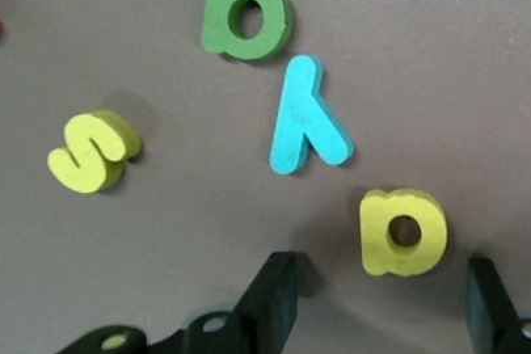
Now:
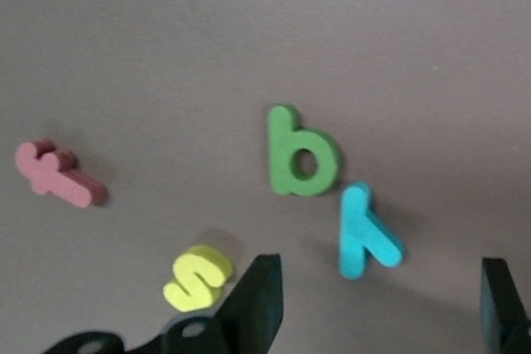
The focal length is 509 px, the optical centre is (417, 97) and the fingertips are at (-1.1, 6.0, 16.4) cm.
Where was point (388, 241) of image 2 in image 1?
[335, 133]
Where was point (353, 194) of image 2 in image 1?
[301, 66]
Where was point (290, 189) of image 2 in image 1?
[224, 47]
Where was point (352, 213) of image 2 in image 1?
[296, 89]
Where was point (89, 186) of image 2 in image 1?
out of view
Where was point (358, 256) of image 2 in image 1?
[295, 145]
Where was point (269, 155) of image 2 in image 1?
[205, 0]
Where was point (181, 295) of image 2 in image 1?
[69, 166]
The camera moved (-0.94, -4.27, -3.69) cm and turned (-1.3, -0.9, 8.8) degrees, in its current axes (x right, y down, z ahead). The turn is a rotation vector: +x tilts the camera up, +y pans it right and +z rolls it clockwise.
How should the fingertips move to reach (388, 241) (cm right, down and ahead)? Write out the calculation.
Match in image 1: (335, 133)
Lens distortion: small
Corrected for the turn = (335, 133) rotated by (1.3, 0.9, -8.8) degrees = (349, 133)
Shift in y = 133 - 241 = -108 px
Pixels from centre = 133 - 97 = 36 px
Depth = (focal length · move down - pixels from centre · move ahead) / shift = (509 · (-4.27) - 36 · (-3.69)) / (-108) = (-2173.43 - (-132.84)) / (-108) = -2040.59 / (-108) = 18.9 cm
Right of the camera = (x - centre x) · depth / focal length = (388 - 417) · 18.9 / 509 = -1.1 cm
Down from the camera = (y - centre y) · depth / focal length = (241 - 97) · 18.9 / 509 = 5.3 cm
Offset = (right, down, depth) - fingertips = (-1.1, 5.3, 18.9) - (-1.1, 6.0, 16.4) = (0.0, -0.7, 2.5) cm
Between the fingers? no
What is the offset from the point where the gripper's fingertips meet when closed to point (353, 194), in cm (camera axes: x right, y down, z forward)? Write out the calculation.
Match in image 1: (301, 66)
Lens distortion: small
Corrected for the turn = (301, 66) rotated by (1.3, 0.9, -8.8) degrees = (305, 72)
Shift in y = 72 - 194 = -122 px
Pixels from centre = 72 - 97 = -25 px
Depth = (focal length · move down - pixels from centre · move ahead) / shift = (509 · (-4.27) - (-25) · (-3.69)) / (-122) = (-2173.43 - 92.25) / (-122) = -2265.68 / (-122) = 18.6 cm
Right of the camera = (x - centre x) · depth / focal length = (353 - 417) · 18.6 / 509 = -2.3 cm
Down from the camera = (y - centre y) · depth / focal length = (194 - 97) · 18.6 / 509 = 3.5 cm
Offset = (right, down, depth) - fingertips = (-2.3, 3.5, 18.6) - (-1.1, 6.0, 16.4) = (-1.2, -2.5, 2.2) cm
Between the fingers? no
